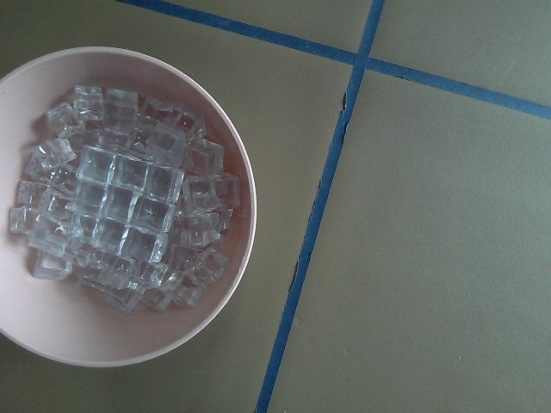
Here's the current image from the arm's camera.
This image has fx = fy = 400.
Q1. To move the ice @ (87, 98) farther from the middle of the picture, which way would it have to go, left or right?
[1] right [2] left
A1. [2]

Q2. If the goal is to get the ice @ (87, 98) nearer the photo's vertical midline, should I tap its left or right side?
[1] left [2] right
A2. [1]

